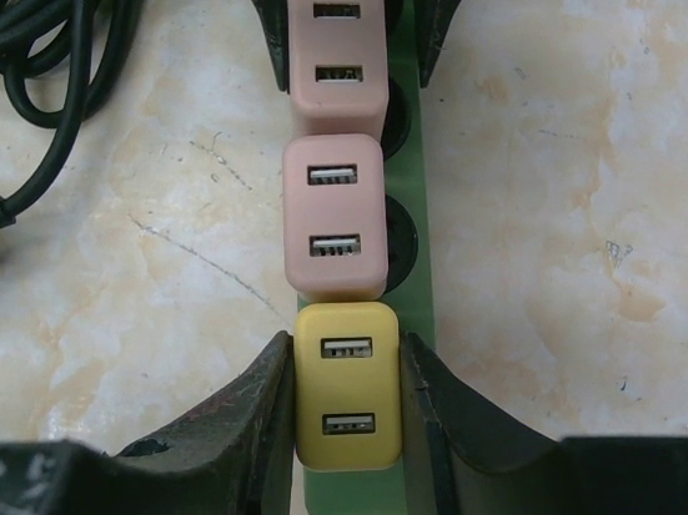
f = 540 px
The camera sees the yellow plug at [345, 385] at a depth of 128 mm.
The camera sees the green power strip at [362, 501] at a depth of 171 mm.
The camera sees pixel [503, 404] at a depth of 224 mm.
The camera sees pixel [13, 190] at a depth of 226 mm.
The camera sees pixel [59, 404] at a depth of 222 mm.
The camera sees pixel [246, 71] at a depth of 229 mm.
